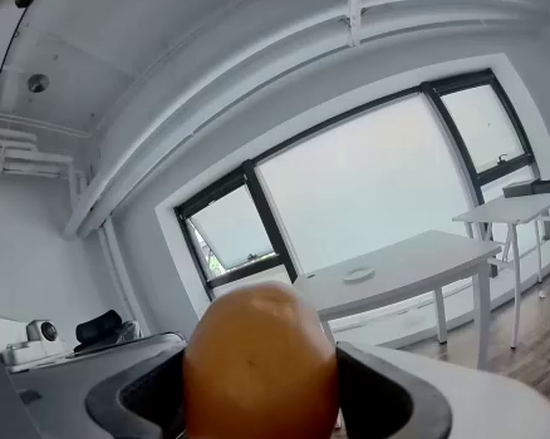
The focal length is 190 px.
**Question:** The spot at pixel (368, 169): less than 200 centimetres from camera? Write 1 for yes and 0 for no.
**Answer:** 1

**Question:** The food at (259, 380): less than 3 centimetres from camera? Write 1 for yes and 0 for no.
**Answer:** 0

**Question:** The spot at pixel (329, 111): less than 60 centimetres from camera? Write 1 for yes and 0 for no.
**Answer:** 0

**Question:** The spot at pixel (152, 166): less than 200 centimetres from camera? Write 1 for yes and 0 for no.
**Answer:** 1

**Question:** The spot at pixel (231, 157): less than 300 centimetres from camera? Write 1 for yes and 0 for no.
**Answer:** 1

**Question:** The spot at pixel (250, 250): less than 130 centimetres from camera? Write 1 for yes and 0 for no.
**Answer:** 0

